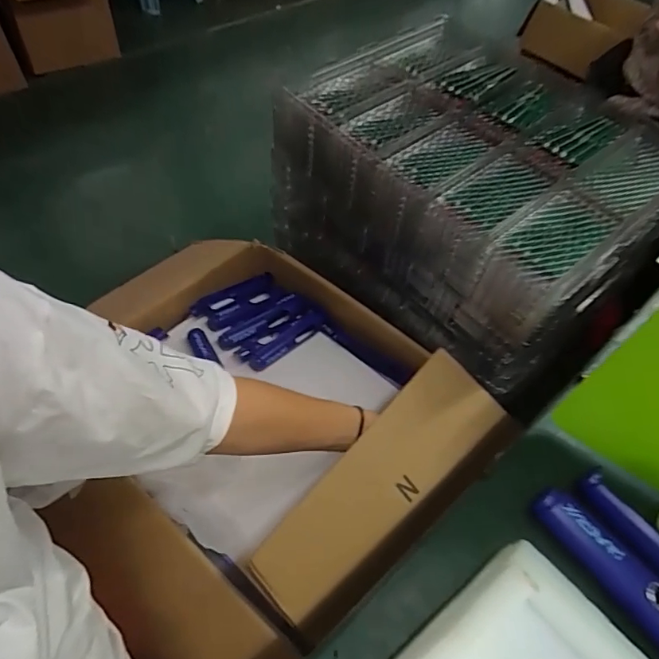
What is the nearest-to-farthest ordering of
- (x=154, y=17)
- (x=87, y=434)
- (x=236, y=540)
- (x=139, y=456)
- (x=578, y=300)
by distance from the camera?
(x=87, y=434), (x=139, y=456), (x=578, y=300), (x=236, y=540), (x=154, y=17)

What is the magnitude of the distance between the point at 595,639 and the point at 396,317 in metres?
0.543

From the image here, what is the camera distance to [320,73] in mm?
829

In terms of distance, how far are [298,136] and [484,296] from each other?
0.394 m

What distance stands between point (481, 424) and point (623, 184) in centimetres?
41.9

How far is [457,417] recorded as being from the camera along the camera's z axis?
2.058 ft

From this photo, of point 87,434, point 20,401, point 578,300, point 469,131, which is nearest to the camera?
point 20,401

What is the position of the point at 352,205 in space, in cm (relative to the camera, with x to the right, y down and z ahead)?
(3.6, -19.6, 77.1)

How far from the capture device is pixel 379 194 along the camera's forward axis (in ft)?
2.383

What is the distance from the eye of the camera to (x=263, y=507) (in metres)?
0.668

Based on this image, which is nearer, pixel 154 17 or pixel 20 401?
pixel 20 401

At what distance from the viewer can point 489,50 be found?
2.848 feet

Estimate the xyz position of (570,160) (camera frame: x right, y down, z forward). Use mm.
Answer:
(361, -253, 742)

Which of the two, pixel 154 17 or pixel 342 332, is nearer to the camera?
pixel 342 332

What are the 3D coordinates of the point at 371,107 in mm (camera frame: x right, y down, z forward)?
(66, -355, 784)

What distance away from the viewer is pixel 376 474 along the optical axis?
576 millimetres

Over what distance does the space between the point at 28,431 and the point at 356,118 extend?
673 millimetres

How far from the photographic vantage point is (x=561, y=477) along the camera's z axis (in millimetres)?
398

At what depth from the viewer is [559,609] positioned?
30.8 centimetres

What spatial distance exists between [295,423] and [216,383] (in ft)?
0.366

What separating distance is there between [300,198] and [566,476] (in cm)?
64.8

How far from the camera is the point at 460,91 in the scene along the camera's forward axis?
0.836 m

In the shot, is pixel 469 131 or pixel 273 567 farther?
pixel 469 131
